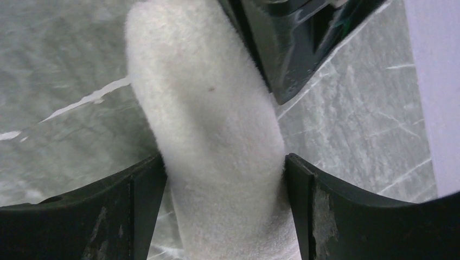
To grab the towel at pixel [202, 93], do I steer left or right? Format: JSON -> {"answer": "left"}
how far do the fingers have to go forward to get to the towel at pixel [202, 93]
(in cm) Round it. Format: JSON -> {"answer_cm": 1}
